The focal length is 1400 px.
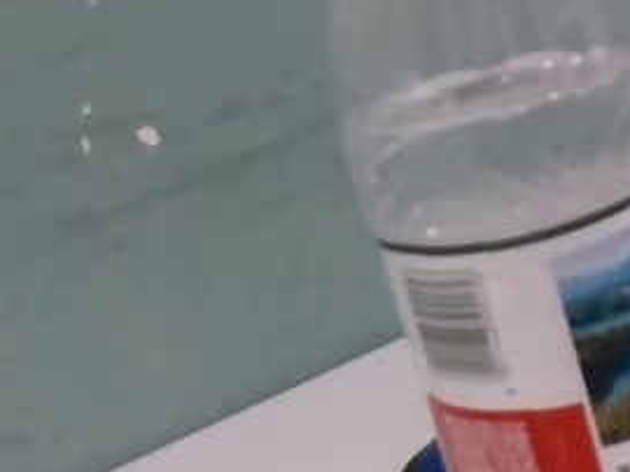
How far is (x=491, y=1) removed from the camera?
0.930 ft

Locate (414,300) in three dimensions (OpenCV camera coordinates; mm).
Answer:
(21, 14, 300)

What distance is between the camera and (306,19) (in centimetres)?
59.3

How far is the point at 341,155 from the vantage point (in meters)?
0.61

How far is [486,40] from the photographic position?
28.2cm

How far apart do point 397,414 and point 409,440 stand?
0.03 metres

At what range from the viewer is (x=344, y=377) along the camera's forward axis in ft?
2.00

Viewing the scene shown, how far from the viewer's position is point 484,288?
0.29 meters

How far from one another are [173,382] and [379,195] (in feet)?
0.99

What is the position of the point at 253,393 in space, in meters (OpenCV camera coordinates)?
(-0.027, 0.068, 0.602)

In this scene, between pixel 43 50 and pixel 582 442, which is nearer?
pixel 582 442

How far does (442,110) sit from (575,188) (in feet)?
0.10

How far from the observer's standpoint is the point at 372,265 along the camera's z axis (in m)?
0.62

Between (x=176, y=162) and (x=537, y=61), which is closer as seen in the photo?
(x=537, y=61)

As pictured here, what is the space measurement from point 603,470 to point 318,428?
280 millimetres

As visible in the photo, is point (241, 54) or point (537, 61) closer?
point (537, 61)

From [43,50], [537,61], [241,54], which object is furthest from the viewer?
[241,54]

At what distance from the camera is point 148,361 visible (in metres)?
0.58

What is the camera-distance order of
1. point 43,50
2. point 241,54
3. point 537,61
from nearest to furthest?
point 537,61, point 43,50, point 241,54

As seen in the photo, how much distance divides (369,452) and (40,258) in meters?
0.15

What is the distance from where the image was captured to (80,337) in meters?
0.56

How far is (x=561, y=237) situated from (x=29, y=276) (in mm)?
314

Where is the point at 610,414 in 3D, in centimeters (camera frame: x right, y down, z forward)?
(5.9, 3.6, 28.9)
